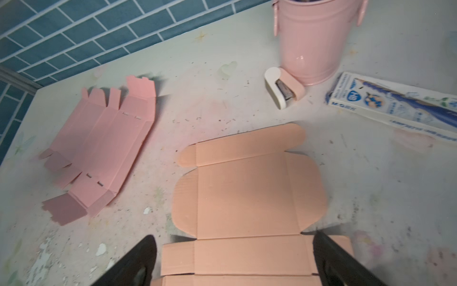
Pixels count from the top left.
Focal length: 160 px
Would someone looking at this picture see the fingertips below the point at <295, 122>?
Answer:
Yes.
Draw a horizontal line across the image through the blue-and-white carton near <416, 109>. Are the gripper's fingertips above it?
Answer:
No.
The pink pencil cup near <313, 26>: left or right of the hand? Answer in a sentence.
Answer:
Relative to the end effector, the pink pencil cup near <313, 26> falls on the right.
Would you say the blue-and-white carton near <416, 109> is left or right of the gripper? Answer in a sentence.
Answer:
To reach the blue-and-white carton near <416, 109>, the hand has to go right.
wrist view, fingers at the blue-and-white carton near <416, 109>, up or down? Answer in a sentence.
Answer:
In my own camera frame, to point at the blue-and-white carton near <416, 109> I have to go up.
